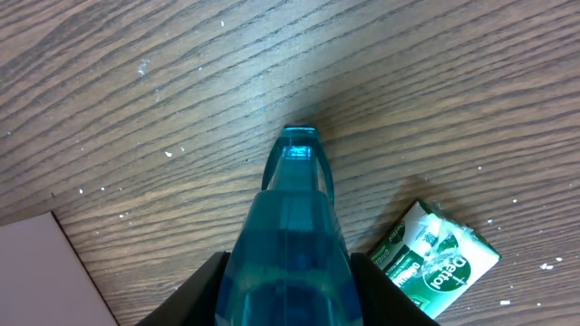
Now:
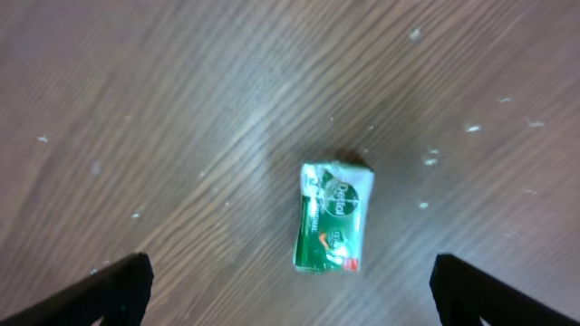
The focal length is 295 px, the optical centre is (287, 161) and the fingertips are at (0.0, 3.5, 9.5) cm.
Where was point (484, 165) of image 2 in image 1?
out of view
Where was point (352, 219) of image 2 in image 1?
[441, 296]
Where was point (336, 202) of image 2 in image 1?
[440, 274]
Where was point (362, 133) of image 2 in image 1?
[501, 200]
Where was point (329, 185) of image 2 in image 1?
[446, 252]
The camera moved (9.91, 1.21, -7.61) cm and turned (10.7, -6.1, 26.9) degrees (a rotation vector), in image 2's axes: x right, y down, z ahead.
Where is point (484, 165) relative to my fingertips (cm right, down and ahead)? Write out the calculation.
In image 1: out of view, so can't triangulate
Depth by eye ≈ 24.6 cm
Right of the camera ≈ 16.6 cm
Down from the camera ≈ 0.3 cm
Offset = (right, down, depth) − fingertips = (16.6, 0.3, 24.6) − (0.0, 3.5, 9.5) = (16.6, -3.2, 15.1) cm
If I closed now, would that point be between the fingertips? no
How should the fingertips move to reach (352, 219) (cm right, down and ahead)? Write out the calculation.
In image 1: (441, 296)
Lens distortion: small
Without the rotation = (441, 296) rotated by (-10.7, 6.1, -26.9) degrees = (566, 270)
Parallax in x = 566 − 352 = 214 px
Pixels from centre = 566 − 287 = 279 px
Depth = (focal length × move right − pixels from centre × move ahead) / parallax = (295 × 9.91 − 279 × (-7.61)) / 214 = (2923.45 − (-2123.19)) / 214 = 5046.64 / 214 = 23.6 cm
Right of the camera = (x − centre x) × depth / focal length = (352 − 287) × 23.6 / 295 = 5.2 cm
Down from the camera = (y − centre y) × depth / focal length = (219 − 161) × 23.6 / 295 = 4.6 cm
Offset = (right, down, depth) − fingertips = (5.2, 4.6, 23.6) − (0.0, 3.5, 9.5) = (5.2, 1.1, 14.1) cm
If I closed now, would that point be between the fingertips? no
